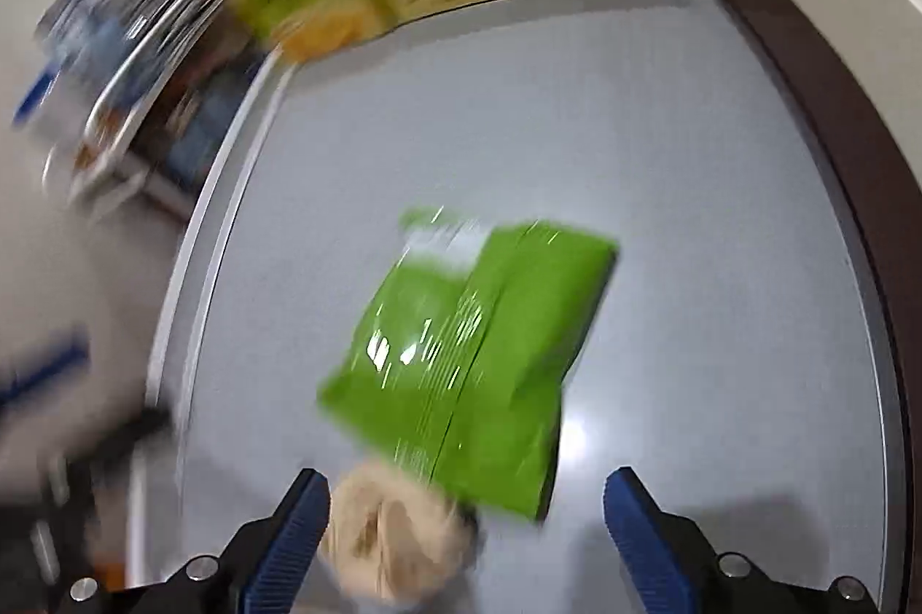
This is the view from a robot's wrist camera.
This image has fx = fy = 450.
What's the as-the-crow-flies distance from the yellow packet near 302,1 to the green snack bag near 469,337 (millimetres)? 321
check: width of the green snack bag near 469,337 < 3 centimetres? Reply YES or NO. NO
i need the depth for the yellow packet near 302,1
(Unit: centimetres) 24.8
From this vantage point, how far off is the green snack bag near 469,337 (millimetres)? 151
